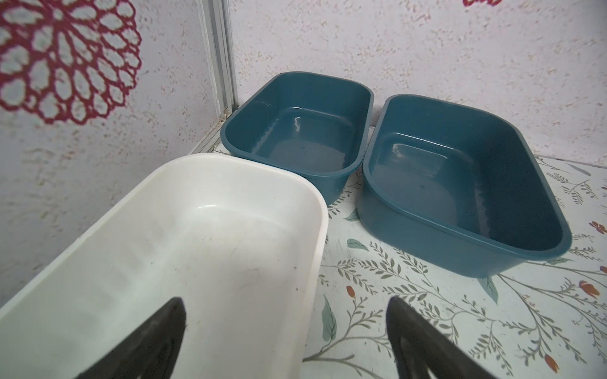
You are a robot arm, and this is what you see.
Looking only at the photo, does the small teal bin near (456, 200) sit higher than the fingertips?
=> Yes.
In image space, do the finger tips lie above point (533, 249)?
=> No.
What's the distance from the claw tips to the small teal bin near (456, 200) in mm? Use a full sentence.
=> Distance from the claw tips to the small teal bin near (456, 200) is estimated at 288 mm.
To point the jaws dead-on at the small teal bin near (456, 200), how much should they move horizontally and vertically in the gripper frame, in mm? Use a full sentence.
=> To center the small teal bin near (456, 200) on the tool axis, the gripper moves 220 mm right and 51 mm down.
